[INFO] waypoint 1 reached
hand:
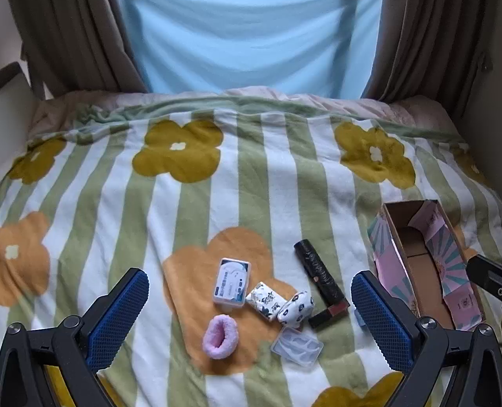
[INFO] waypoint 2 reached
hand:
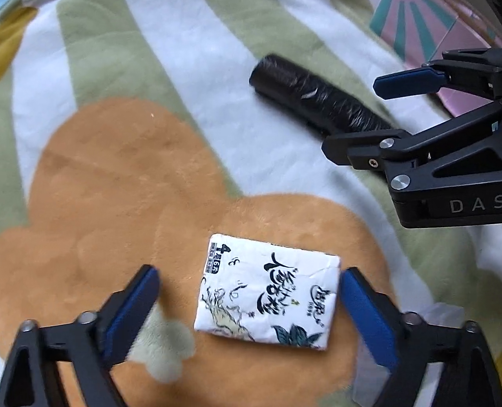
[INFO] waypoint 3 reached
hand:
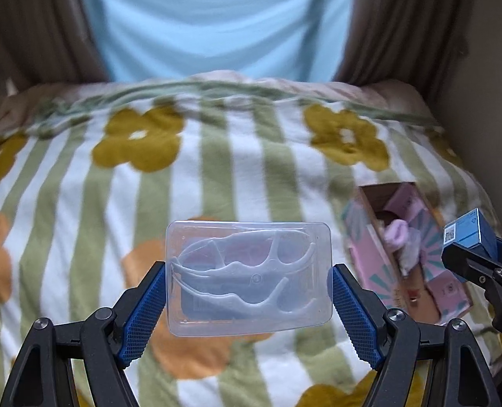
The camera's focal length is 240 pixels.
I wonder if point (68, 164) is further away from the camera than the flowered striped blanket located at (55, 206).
Yes.

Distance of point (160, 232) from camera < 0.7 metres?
Yes.

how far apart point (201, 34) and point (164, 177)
0.659 metres.

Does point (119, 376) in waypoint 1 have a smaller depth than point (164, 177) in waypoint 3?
Yes.

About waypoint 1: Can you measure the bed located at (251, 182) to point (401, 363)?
0.534 metres.

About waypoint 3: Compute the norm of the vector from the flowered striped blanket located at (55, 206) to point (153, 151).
0.287 metres.

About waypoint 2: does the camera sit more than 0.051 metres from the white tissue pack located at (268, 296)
Yes.

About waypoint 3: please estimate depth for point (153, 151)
0.542 metres.

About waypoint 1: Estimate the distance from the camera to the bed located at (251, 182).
0.583 metres.

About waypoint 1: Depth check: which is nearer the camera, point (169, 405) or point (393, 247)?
Point (169, 405).

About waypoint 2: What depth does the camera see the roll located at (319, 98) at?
0.143 metres.

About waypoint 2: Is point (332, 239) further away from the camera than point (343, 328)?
Yes.

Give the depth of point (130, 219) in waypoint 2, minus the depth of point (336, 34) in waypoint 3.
-0.679 metres.

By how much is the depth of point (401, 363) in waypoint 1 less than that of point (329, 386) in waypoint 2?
0.053 metres.

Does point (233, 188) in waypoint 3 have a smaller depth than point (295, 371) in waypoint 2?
No.

